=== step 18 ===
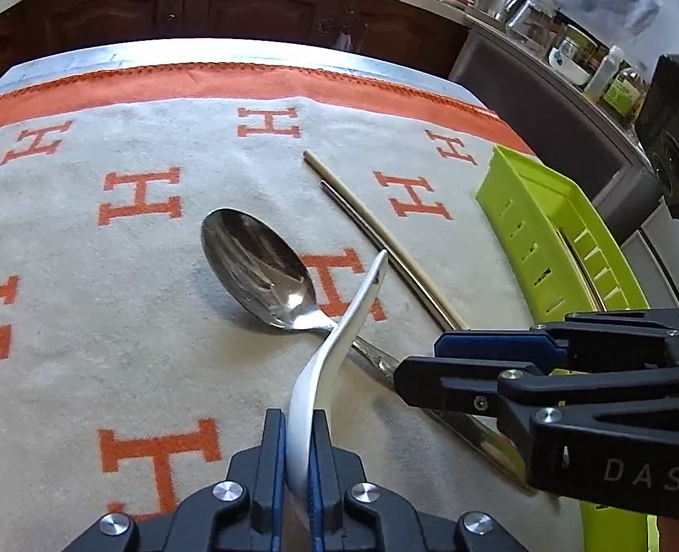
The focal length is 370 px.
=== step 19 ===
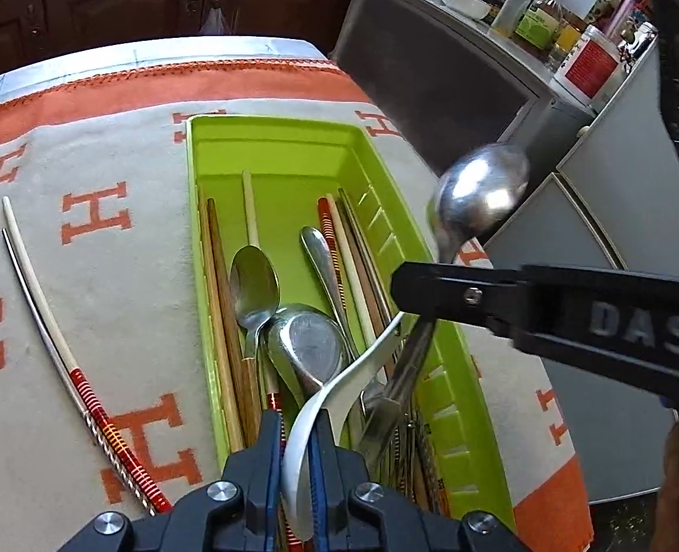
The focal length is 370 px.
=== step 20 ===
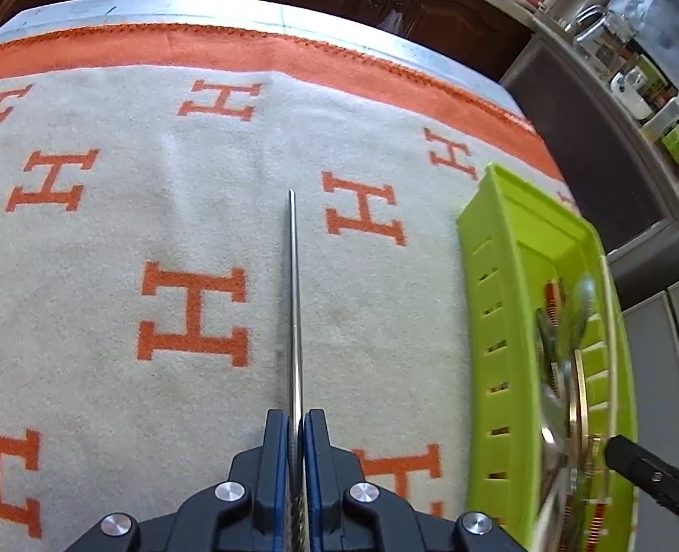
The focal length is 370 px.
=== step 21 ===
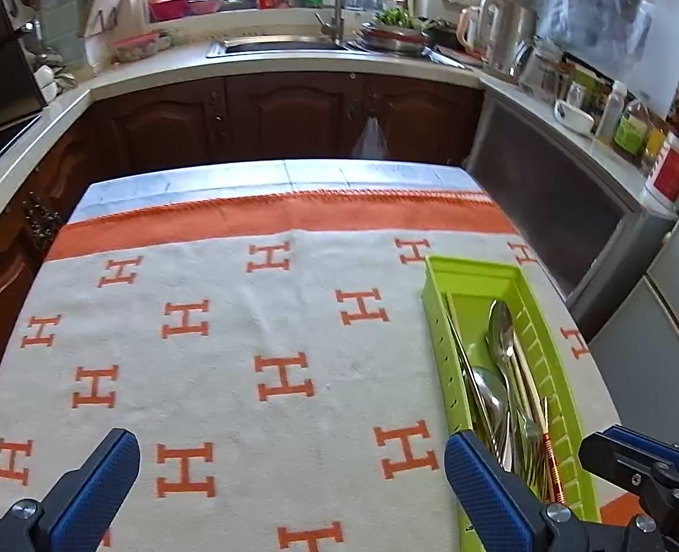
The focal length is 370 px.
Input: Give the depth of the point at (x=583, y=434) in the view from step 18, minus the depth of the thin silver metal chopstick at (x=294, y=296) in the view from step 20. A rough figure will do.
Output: -4 inches
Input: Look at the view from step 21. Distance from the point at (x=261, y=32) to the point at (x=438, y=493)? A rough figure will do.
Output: 58 inches
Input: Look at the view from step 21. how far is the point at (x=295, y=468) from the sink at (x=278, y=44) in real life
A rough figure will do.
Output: 49 inches
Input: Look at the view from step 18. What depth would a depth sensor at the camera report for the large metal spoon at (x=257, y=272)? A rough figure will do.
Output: 6 inches
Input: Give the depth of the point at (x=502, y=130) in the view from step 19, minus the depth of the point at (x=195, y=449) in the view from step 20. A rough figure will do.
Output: 18 inches
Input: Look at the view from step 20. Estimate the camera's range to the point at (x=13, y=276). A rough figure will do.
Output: 5 inches
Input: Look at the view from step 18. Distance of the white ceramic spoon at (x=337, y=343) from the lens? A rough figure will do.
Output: 6 inches
